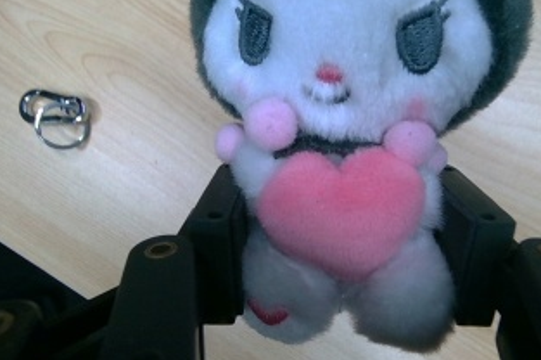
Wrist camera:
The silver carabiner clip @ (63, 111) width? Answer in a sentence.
Edge to edge, the silver carabiner clip @ (63, 111) spans 4.4 cm.
